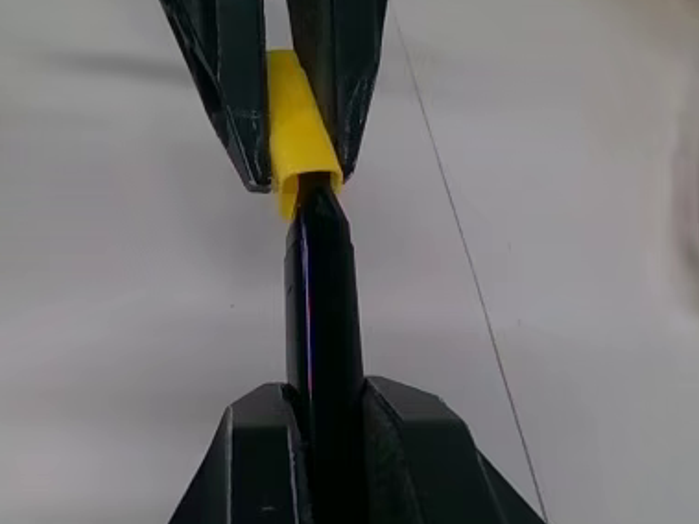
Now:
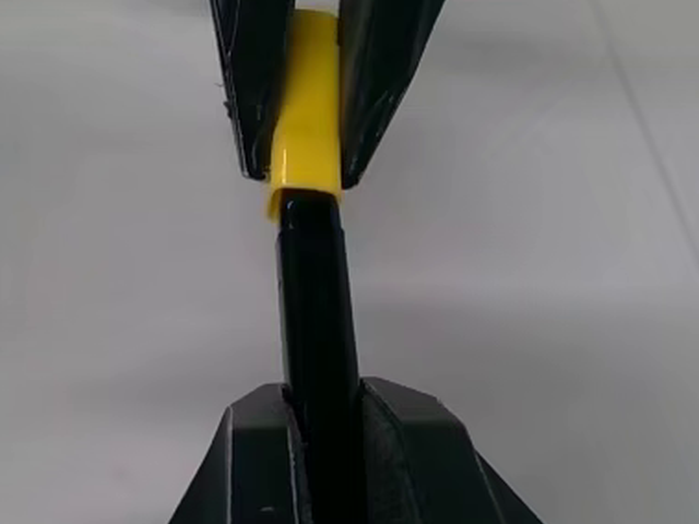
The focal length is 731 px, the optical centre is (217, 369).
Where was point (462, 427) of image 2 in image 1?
on the gripper
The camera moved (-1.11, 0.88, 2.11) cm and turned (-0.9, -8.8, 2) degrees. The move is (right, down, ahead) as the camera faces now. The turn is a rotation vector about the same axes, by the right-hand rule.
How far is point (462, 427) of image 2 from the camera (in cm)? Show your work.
In image 1: it moves with the camera, so can't triangulate
Depth ≈ 7.5 cm
